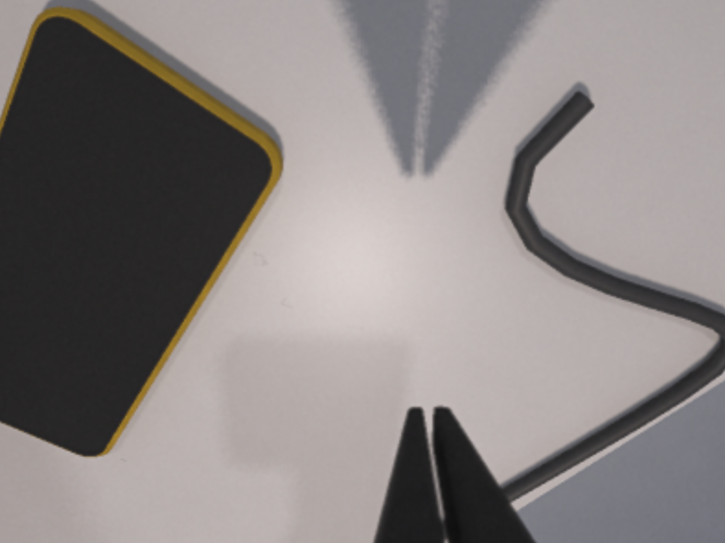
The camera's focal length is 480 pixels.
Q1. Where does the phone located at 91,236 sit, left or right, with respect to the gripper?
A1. Left!

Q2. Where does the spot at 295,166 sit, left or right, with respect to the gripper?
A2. Left!

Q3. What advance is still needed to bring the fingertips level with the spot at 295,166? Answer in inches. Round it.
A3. 3 in.

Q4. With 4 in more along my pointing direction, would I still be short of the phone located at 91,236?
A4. Nope

